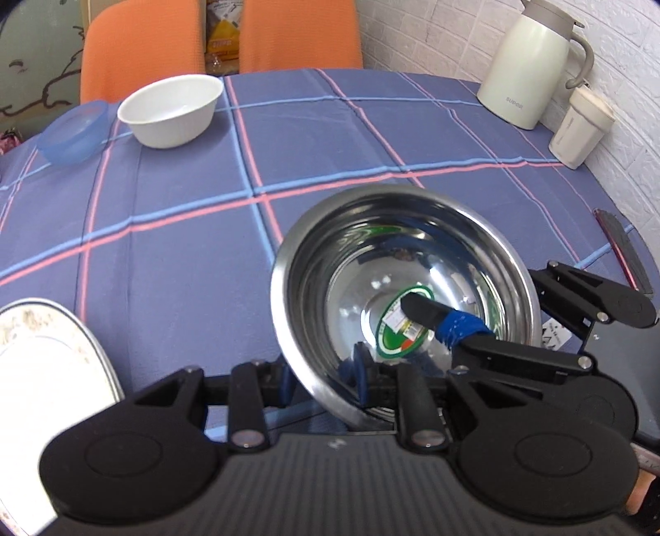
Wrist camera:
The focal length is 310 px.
Which is farther from the spot the photo was taken from, the spot at [127, 92] or the spot at [552, 292]? Answer in JSON.
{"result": "spot at [127, 92]"}
Find a steel bowl. Give the pixel, then the depth in inches. Answer in JSON.
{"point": [407, 288], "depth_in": 7.1}
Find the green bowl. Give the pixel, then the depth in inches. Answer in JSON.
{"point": null, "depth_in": null}
need distance the spot at [401, 274] to the spot at [246, 340]
Report lengths in inches. Answer in JSON.
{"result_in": 4.0}
Where in the image do you see a checked tablecloth, and how far from the camera (in inches)? Answer in JSON.
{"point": [165, 230], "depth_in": 8.1}
